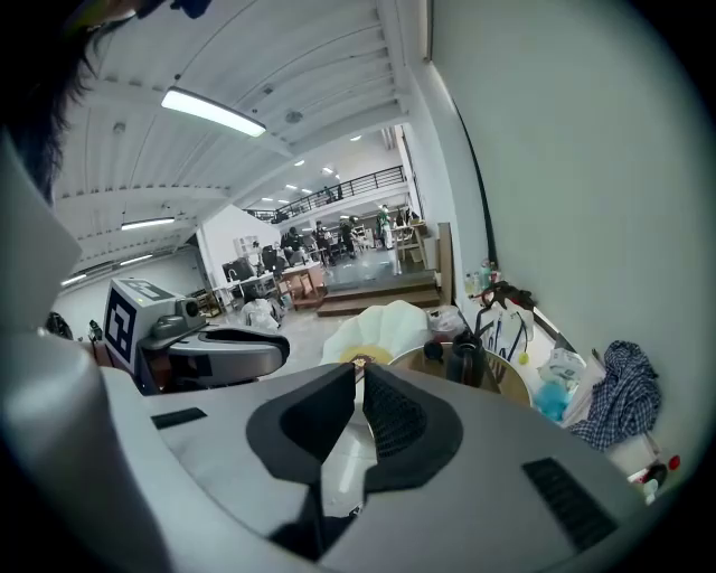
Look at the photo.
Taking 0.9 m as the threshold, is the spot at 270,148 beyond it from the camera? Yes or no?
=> yes
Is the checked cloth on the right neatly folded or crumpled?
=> The checked cloth is crumpled in a loose heap.
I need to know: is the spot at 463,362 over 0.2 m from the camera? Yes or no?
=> yes
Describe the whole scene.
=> A wide fisheye view shows a large, bright indoor workspace with a white ceiling, strip lights and a railed upper level. Black gripper fingers are in the foreground, with another gripper-like device bearing a black and white marker on the left. A pale scalloped object sits ahead, assorted items and a checked cloth lie along the right wall, and people and desks are in the background.
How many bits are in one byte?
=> Eight
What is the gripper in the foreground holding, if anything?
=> Nothing that can be clearly seen
